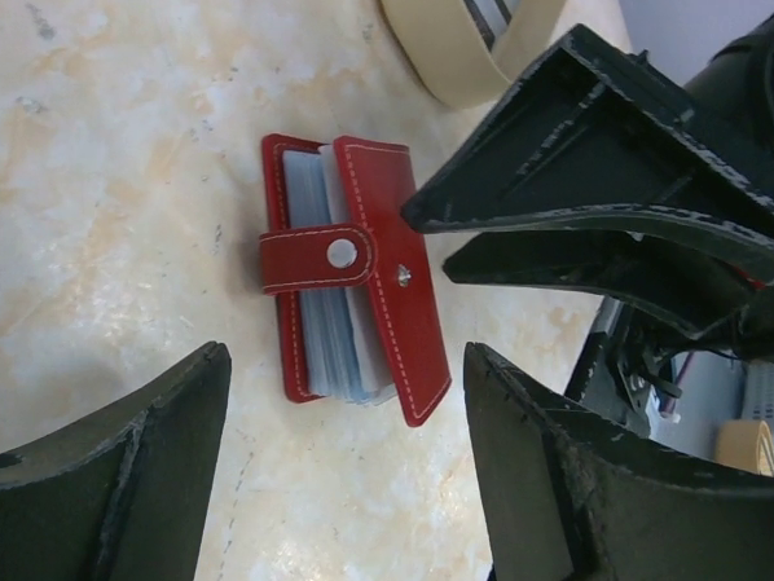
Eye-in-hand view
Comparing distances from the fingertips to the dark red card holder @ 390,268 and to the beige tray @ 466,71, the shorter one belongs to the dark red card holder.
